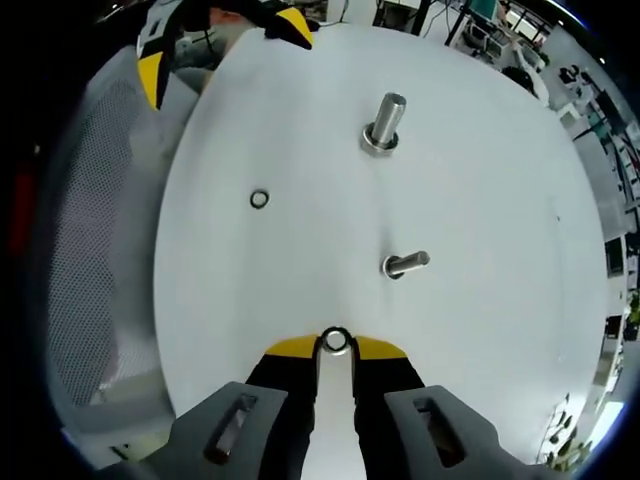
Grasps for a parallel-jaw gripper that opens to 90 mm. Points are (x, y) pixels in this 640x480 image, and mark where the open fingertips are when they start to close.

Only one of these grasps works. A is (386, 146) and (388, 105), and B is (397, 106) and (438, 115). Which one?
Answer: A

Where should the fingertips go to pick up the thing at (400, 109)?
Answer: [[367, 117], [403, 130]]

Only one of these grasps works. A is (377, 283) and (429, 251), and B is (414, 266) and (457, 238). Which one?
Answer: A

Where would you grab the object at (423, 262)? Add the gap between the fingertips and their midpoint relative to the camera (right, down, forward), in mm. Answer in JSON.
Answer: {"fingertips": [[369, 271], [435, 259]], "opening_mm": 51, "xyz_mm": [52, 14, 138]}

